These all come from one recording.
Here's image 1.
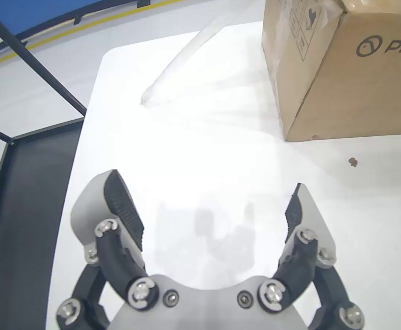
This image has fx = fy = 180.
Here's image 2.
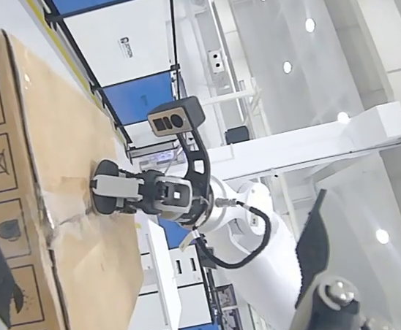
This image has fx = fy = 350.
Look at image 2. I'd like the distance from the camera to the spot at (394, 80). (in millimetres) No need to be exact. 5509 millimeters
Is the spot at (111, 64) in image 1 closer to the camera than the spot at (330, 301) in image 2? no
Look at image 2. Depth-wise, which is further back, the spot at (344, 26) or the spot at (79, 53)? the spot at (344, 26)
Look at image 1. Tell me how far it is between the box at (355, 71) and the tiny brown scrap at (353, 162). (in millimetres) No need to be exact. 129 millimeters
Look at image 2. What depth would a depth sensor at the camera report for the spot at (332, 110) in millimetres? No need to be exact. 6206 millimeters
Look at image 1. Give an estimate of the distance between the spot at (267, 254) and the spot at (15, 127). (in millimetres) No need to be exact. 1886 millimeters
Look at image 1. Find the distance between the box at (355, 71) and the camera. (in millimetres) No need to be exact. 146 millimeters
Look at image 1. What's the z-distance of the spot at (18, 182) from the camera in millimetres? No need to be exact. 559 millimeters
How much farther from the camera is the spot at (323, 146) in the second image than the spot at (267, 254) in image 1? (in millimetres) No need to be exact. 5582 millimeters
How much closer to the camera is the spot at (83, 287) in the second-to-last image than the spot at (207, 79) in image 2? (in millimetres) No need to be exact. 6537 millimeters
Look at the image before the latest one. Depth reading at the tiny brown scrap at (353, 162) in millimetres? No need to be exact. 222 millimeters
